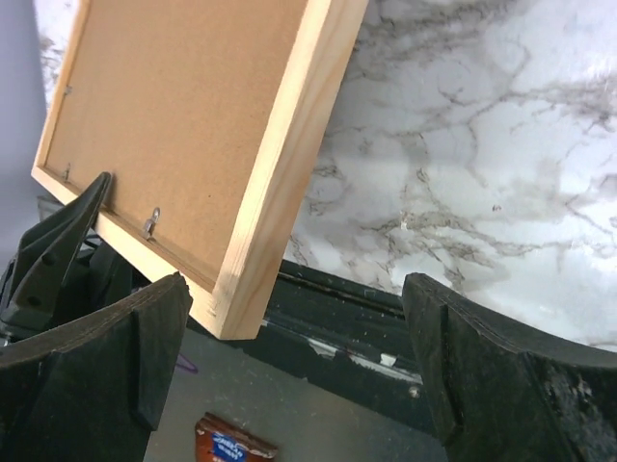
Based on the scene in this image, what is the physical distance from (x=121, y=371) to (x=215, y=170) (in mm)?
132

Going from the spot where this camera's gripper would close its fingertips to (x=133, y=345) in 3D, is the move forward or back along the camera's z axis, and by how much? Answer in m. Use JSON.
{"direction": "back", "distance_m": 0.047}

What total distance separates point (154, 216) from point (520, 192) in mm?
283

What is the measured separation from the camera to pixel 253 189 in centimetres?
16.5

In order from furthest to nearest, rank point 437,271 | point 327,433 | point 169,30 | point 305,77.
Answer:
point 327,433
point 437,271
point 169,30
point 305,77

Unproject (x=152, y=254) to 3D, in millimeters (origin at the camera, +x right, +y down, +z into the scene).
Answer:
(-91, 12, 216)

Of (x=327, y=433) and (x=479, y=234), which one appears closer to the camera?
(x=479, y=234)

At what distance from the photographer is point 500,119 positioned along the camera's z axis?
30.6 cm

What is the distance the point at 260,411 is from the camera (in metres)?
0.523

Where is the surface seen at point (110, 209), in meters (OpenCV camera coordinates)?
(-0.153, -0.018, 0.287)

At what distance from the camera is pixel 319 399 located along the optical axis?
466 millimetres

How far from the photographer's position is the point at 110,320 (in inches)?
3.77

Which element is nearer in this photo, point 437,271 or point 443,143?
point 443,143

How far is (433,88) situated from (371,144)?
73 mm

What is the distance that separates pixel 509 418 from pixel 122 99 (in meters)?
0.336

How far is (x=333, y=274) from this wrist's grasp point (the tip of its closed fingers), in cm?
27.5

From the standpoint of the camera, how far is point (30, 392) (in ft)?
0.214

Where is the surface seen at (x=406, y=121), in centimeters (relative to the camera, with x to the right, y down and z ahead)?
(8.6, -10.1, 34.3)

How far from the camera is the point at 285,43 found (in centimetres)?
18.7

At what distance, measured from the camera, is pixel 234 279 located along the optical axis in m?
0.163

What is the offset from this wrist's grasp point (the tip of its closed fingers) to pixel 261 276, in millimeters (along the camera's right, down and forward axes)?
(-16, 0, 21)

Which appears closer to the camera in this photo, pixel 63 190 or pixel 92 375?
pixel 92 375

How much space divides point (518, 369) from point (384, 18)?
34.1 cm

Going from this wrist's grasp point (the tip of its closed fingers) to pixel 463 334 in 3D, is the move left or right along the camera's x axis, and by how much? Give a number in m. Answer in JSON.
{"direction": "right", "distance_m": 0.044}

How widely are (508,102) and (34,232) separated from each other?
0.378 m

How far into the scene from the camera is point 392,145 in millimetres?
354

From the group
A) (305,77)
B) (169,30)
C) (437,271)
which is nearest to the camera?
(305,77)
